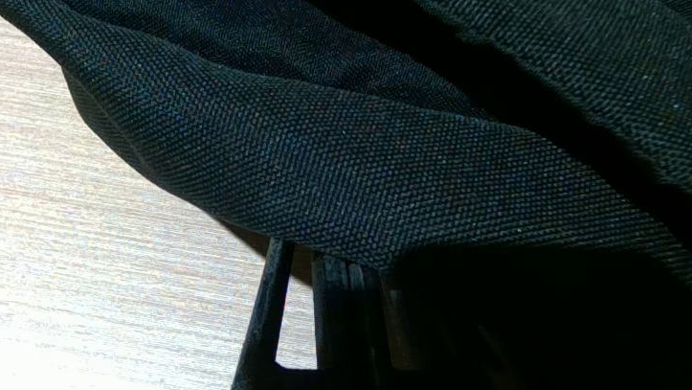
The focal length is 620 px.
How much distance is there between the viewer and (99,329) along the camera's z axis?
195 millimetres

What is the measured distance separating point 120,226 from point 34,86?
2.46 inches

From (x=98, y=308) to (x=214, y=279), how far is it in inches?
1.56

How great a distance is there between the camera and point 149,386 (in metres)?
0.19

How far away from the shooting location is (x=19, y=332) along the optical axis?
0.621ft

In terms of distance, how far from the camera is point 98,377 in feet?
0.62

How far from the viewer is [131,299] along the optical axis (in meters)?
0.20

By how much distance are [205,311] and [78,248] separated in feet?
0.16

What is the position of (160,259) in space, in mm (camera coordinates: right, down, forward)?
(-64, 22, 206)

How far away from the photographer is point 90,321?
195 millimetres

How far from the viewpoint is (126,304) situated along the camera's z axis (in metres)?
0.20

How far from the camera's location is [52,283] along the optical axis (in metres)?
0.20

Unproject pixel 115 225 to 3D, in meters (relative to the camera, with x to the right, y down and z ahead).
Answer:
(-0.080, 0.011, 0.207)

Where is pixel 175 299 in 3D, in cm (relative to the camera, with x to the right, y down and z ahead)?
(-5.8, 3.5, 20.3)

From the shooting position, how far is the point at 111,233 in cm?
20.5
